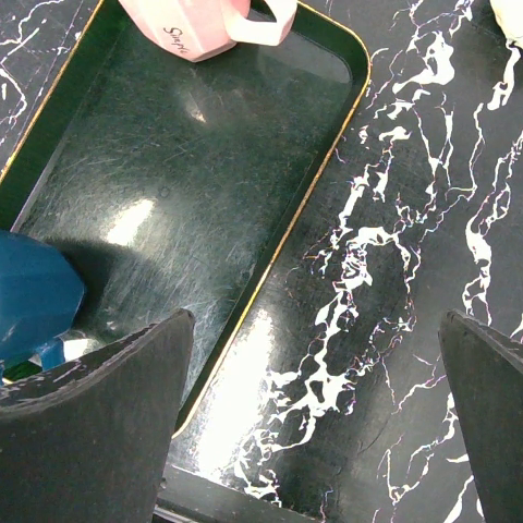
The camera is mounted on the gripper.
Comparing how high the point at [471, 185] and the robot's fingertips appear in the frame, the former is higher.
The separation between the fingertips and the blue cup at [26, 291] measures 156 mm.
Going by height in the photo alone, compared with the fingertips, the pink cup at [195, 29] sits higher.
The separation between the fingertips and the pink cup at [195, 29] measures 196 mm.
